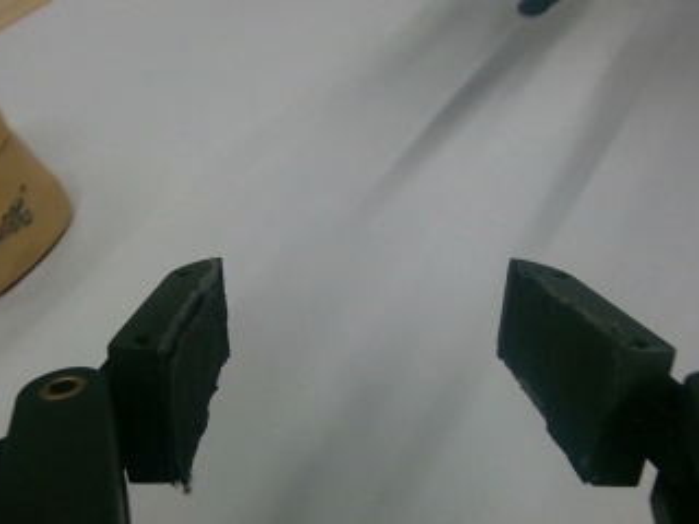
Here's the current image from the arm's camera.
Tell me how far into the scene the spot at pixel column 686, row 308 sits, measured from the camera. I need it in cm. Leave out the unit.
21.5

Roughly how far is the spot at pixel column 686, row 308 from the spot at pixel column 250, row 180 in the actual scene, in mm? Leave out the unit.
218

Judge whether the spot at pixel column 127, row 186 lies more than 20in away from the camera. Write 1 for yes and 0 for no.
0

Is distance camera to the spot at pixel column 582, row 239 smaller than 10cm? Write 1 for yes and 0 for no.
0

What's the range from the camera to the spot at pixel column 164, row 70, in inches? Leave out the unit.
12.3

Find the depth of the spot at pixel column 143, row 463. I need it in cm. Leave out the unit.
7.0

